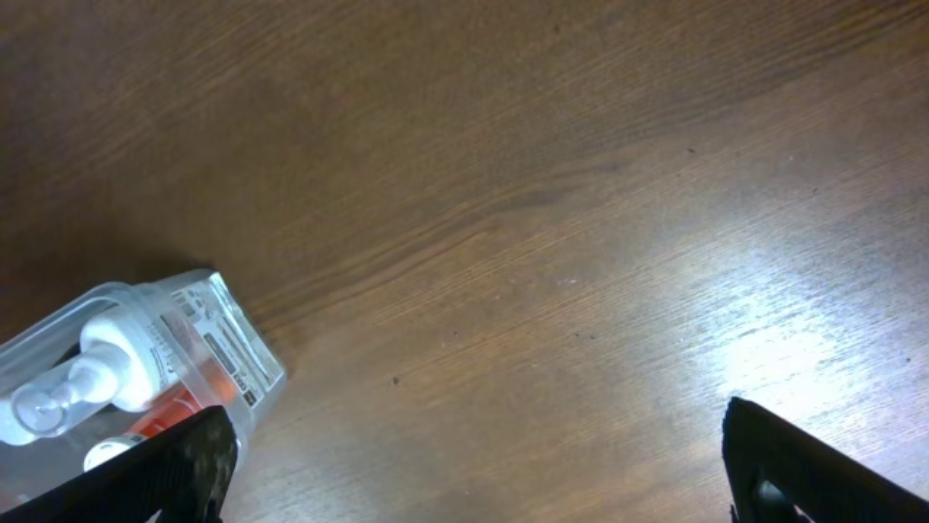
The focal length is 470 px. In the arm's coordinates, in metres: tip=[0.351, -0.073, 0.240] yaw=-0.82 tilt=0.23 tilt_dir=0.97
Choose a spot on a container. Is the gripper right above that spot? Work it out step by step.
Container: pixel (179, 311)
Going straight down, the gripper lands at: (480, 239)
Error right in the picture ≈ -0.183 m
Error up in the picture ≈ -0.037 m
Picture right, in the arm's axes = (cos(yaw), sin(yaw)) = (cos(-0.82), sin(-0.82)) = (0.682, -0.731)
Picture up, in the arm's axes = (-sin(yaw), cos(yaw)) = (0.731, 0.682)
Move = error right × picture right + error up × picture up = -0.183 × (0.682, -0.731) + (-0.037) × (0.731, 0.682) = (-0.152, 0.109) m
Target = tip + move = (0.351, -0.073) + (-0.152, 0.109) = (0.199, 0.036) m
Length of the move = √((-0.152)² + 0.109²) = 0.187 m
Lined up (within 0.02 m)? 0.187 ≥ 0.02, so no
